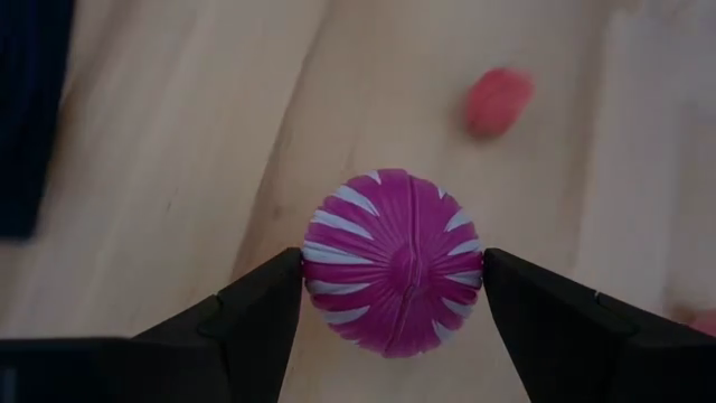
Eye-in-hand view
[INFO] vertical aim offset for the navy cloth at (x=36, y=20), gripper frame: 74 millimeters up
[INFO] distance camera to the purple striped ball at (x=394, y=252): 96 millimeters
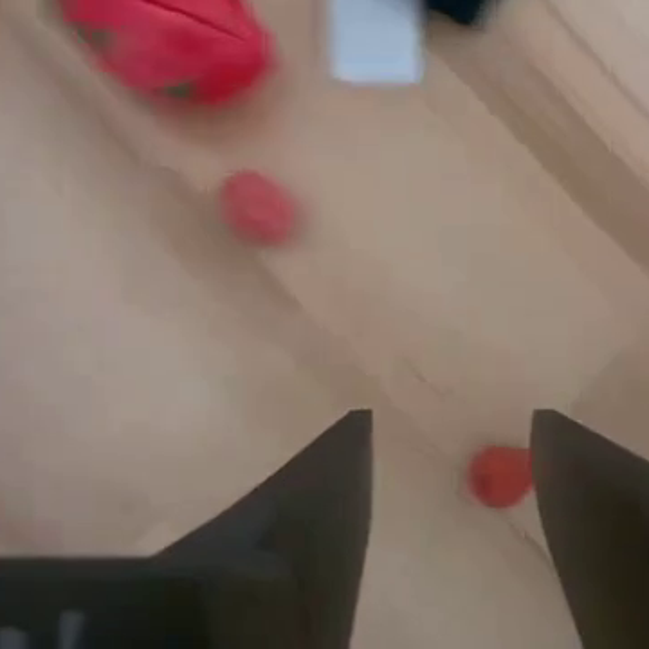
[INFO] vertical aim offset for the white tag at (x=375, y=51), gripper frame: 77 millimeters up
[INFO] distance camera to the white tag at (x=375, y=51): 234 millimeters
